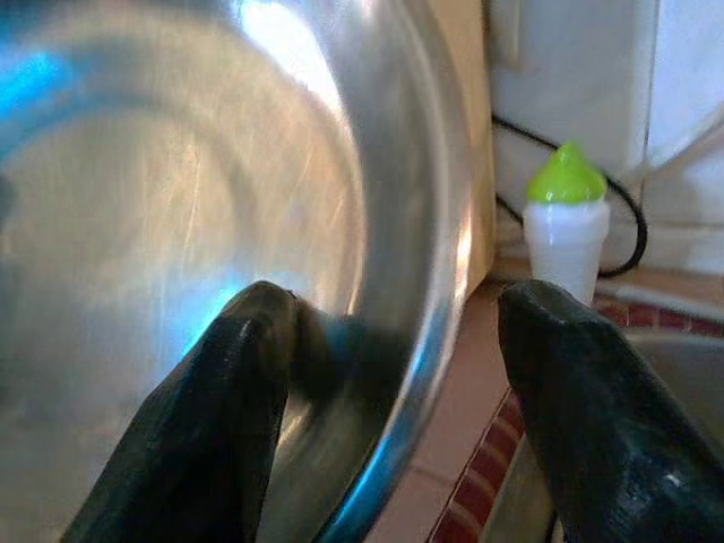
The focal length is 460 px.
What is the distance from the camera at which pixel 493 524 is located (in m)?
0.200

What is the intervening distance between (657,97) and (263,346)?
374mm

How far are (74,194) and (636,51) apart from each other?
37.2 cm

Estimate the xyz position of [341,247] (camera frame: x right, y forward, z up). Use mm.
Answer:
(-5, 107, 4)

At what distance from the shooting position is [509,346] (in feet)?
0.300

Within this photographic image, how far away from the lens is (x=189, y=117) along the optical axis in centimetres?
11.7

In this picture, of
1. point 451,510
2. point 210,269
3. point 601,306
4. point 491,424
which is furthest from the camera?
point 601,306

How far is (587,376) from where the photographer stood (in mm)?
64

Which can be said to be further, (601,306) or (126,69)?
(601,306)

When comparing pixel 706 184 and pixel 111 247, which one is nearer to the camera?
pixel 111 247

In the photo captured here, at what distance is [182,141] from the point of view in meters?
0.117

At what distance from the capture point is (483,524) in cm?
19.4

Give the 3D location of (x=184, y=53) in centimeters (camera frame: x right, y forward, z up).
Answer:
(-4.7, 11.8, 5.6)

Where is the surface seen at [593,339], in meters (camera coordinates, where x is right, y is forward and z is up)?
(0.035, 0.068, -0.011)

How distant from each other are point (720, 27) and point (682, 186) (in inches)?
4.17

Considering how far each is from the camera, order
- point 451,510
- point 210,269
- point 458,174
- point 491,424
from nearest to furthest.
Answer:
point 458,174
point 210,269
point 451,510
point 491,424

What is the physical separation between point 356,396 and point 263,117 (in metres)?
0.072

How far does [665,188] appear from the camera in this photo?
0.346 meters

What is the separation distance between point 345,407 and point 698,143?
0.358 meters

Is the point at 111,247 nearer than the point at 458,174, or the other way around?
the point at 458,174

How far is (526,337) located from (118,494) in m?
0.068

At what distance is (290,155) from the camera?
0.112 metres

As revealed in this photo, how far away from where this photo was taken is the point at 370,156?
0.101 meters
